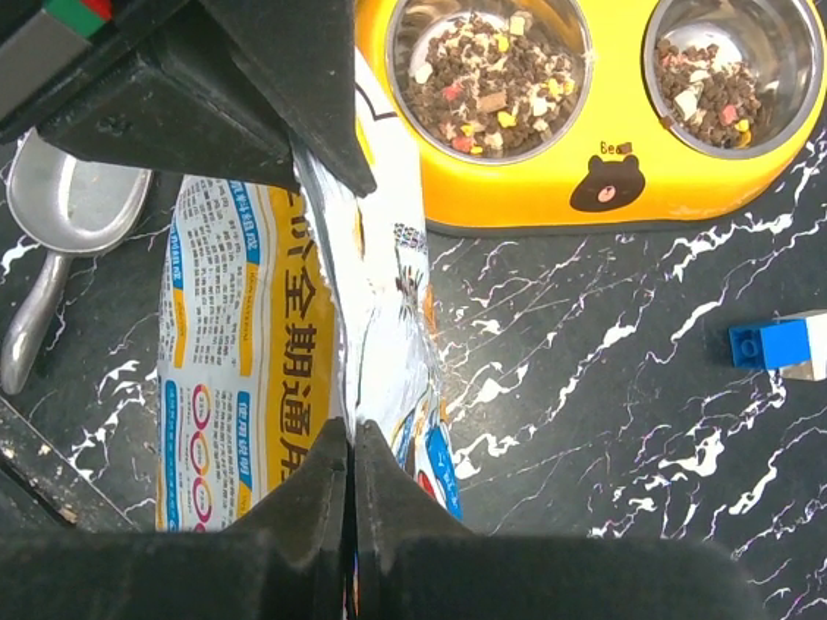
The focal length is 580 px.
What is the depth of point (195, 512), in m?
0.236
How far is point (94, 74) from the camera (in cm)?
8.1
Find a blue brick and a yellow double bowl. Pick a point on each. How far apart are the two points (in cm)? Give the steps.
Blue brick: at (770, 345), depth ≈ 42.2 cm
Yellow double bowl: at (616, 167), depth ≈ 38.7 cm
Offset across the image ≈ 17.7 cm
Depth offset = 42.2 − 38.7 = 3.5 cm
Distance = √(offset across the image² + depth offset²) = √(17.7² + 3.5²) = 18.0 cm
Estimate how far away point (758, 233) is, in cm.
45.0
